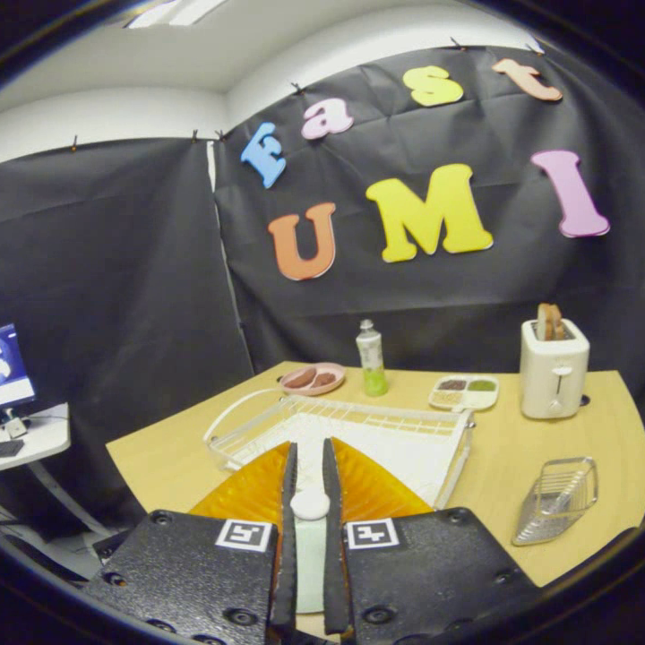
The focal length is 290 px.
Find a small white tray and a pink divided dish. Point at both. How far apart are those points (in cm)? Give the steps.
Small white tray: at (464, 391), depth: about 61.3 cm
Pink divided dish: at (313, 379), depth: about 88.2 cm
Difference in the image plane: about 36.5 cm
Depth difference = 88.2 - 61.3 = 26.9 cm
Straight-line distance = sqrt(difference in the image plane^2 + depth difference^2) = sqrt(36.5^2 + 26.9^2) = 45.3 cm
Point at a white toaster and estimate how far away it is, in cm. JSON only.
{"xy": [554, 367], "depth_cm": 36.5}
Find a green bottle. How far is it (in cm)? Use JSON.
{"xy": [371, 358], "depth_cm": 68.9}
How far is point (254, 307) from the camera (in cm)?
123.4
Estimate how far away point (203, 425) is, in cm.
68.0
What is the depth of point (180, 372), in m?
1.035
